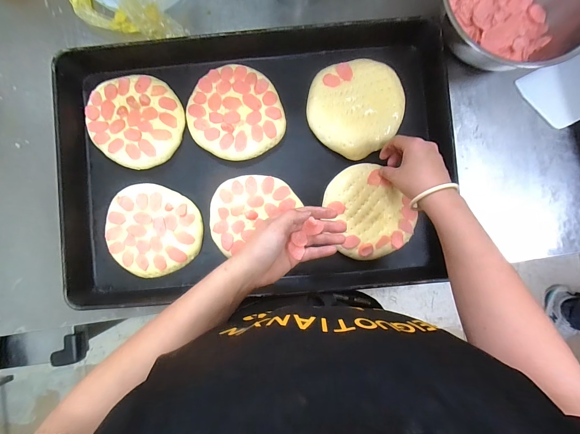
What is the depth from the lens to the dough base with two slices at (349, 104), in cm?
45.4
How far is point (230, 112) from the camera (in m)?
0.449
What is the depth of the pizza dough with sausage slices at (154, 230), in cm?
45.2
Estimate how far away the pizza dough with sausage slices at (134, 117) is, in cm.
46.2
